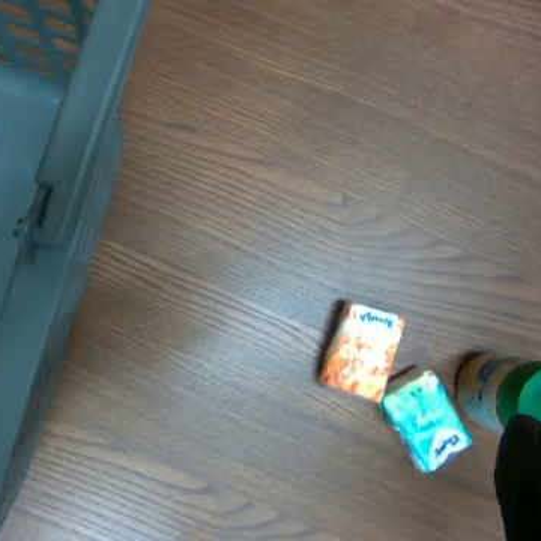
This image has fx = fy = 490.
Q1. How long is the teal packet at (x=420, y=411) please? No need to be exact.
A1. The real-world length of the teal packet at (x=420, y=411) comes to approximately 8 centimeters.

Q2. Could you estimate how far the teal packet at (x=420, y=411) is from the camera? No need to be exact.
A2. The teal packet at (x=420, y=411) sits 41 centimeters from the camera.

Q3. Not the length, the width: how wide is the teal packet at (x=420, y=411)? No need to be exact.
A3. The breadth of the teal packet at (x=420, y=411) is about 5 centimeters.

